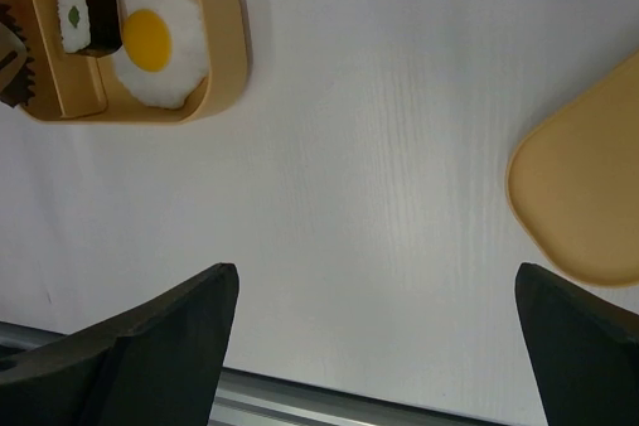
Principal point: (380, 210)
What are the coordinates, in cm, of the fried egg in a camera-centered frame with axes x right, y up, z backward? -> (-14.6, 10.0, -32.7)
Taking the point where the gripper's fingers meet when closed as the origin, give the x, y, z location of the rice roll in cm along the camera axes, x right, y up, z backward. -> (-18.4, 15.0, -15.8)
